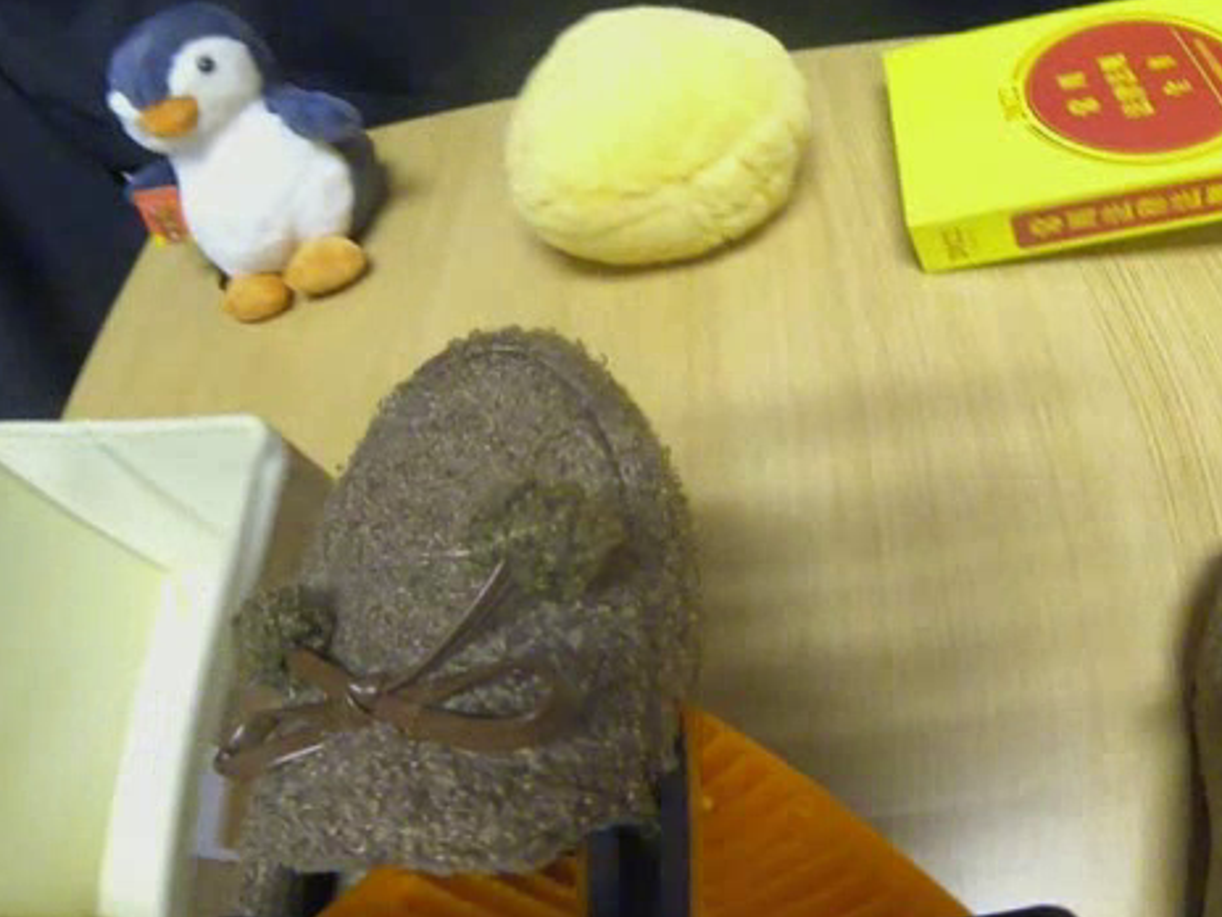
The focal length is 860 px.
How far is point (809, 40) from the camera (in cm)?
63.9
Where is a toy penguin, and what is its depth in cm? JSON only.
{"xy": [243, 154], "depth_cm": 48.3}
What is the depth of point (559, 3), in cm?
64.9
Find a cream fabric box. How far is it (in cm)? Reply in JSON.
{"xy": [53, 702], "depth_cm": 32.1}
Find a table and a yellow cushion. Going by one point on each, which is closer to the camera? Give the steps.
Table: pixel (988, 491), depth ≈ 36.2 cm
Yellow cushion: pixel (657, 135), depth ≈ 40.9 cm
Comparison: 36.2 < 40.9
Closer to the camera: table
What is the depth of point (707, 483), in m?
0.403
